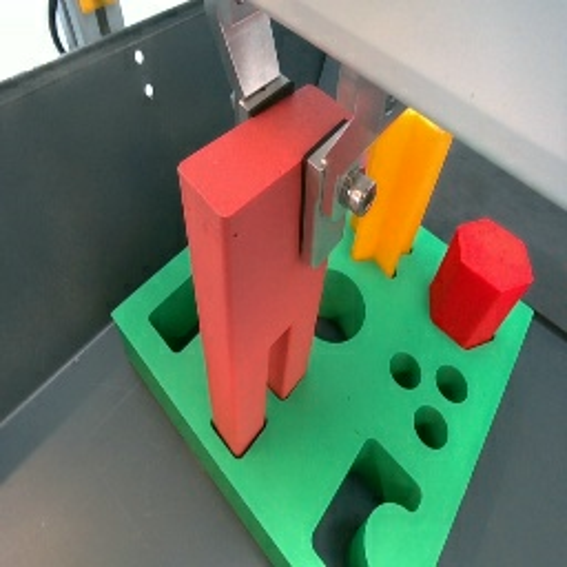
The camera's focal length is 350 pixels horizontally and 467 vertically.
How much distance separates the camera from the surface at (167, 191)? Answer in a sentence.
Measured from the camera, the surface at (167, 191) is 307 mm away.
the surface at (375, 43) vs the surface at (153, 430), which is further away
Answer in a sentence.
Given the surface at (375, 43) and the surface at (153, 430), the farther one from the lens is the surface at (153, 430).
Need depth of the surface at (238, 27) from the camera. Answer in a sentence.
The surface at (238, 27) is at a depth of 113 mm.
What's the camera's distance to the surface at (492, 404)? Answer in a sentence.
The distance between the lens and the surface at (492, 404) is 229 mm.
